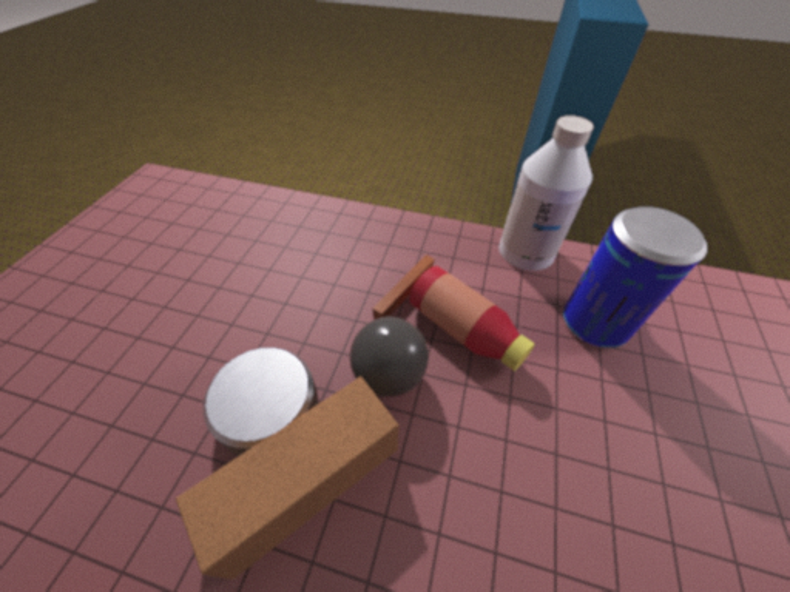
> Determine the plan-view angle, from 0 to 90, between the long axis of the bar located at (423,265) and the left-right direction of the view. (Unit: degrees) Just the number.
53
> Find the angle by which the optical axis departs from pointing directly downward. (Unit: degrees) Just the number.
40
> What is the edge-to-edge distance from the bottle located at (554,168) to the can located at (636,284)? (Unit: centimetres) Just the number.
5
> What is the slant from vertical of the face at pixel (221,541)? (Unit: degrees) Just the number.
90
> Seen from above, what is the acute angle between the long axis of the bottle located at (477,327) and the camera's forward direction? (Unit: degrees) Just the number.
45
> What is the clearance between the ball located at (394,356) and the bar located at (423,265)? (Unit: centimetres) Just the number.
3
